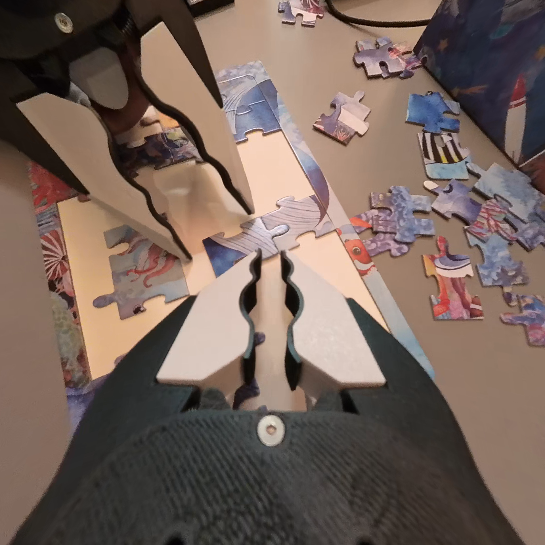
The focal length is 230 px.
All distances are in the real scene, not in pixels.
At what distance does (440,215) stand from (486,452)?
16.0cm

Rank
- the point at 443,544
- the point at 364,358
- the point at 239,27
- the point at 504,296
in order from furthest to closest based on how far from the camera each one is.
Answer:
the point at 239,27, the point at 504,296, the point at 364,358, the point at 443,544

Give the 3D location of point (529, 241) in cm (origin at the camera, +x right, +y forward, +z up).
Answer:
(19.6, 17.4, 2.4)

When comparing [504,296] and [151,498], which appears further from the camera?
[504,296]

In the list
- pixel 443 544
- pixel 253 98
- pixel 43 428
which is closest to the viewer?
pixel 443 544

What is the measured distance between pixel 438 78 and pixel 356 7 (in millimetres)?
125

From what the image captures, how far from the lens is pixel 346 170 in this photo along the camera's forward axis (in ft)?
0.624

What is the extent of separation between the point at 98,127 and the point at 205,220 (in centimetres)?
7.8

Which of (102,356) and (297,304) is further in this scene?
(102,356)

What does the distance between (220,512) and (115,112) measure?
202 mm

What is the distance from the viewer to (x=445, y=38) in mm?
200

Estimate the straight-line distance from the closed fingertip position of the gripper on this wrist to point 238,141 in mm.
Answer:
109

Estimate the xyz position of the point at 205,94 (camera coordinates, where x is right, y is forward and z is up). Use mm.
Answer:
(-36, 124, 97)

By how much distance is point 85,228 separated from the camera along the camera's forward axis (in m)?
0.171

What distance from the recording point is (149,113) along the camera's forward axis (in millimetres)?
200

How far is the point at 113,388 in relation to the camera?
0.062 m

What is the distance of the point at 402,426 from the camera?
0.177ft

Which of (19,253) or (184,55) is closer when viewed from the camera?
(184,55)

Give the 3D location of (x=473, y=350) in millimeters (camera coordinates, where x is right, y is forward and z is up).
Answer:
(134, 153, -52)

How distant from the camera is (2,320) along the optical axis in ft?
0.500

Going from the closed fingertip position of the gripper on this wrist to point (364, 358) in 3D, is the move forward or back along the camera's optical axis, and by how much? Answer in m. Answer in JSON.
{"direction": "back", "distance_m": 0.083}

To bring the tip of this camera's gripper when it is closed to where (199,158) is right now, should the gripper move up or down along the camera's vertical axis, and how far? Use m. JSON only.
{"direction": "up", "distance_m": 0.080}

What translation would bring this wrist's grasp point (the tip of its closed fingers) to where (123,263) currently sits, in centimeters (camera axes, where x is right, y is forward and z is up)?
(-10.7, 1.2, -0.8)

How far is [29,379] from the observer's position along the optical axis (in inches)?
5.63

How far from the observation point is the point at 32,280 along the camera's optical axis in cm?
16.0

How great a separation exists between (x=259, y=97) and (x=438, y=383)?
26.7 centimetres

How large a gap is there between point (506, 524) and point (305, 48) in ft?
1.071
